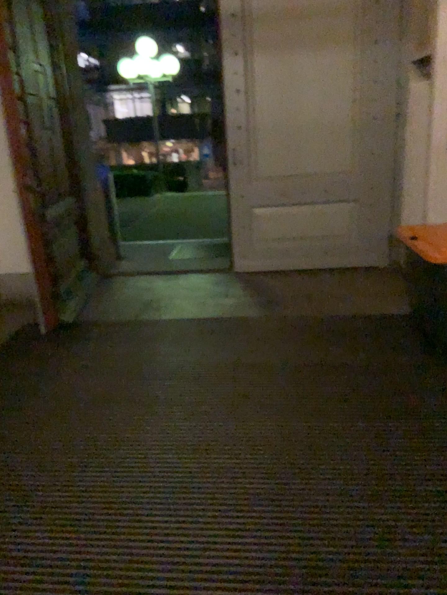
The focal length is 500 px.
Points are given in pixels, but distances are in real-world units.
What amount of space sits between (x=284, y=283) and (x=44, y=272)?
214 centimetres

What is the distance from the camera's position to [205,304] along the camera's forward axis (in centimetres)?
427

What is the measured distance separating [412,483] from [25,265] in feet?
12.2

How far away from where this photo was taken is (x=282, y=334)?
3574 millimetres

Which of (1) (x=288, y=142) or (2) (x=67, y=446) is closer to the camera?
(2) (x=67, y=446)

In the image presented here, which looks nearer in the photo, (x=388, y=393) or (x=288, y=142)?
(x=388, y=393)

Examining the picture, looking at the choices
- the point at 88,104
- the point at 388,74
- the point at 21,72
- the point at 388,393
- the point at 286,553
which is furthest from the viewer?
the point at 88,104

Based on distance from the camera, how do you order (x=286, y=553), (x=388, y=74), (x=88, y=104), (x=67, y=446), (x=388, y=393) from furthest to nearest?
(x=88, y=104) > (x=388, y=74) > (x=388, y=393) > (x=67, y=446) > (x=286, y=553)

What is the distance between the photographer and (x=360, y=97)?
4.39m

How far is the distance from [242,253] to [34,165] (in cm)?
218

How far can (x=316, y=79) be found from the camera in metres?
4.39

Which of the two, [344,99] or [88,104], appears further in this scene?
[88,104]

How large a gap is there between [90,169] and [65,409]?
269cm

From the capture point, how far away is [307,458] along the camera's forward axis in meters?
2.25

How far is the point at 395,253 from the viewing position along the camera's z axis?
480cm

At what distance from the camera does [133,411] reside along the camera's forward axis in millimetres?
2725

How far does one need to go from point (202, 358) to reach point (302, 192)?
216 centimetres

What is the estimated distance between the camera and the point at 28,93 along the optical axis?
3395 mm

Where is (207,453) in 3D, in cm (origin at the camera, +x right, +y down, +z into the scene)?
(-7, 76, 233)

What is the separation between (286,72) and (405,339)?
2.58 metres

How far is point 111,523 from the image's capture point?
1955 mm

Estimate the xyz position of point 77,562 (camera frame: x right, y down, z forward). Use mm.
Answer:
(-523, 976, 1792)

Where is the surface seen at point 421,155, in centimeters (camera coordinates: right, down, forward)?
(176, -120, 441)
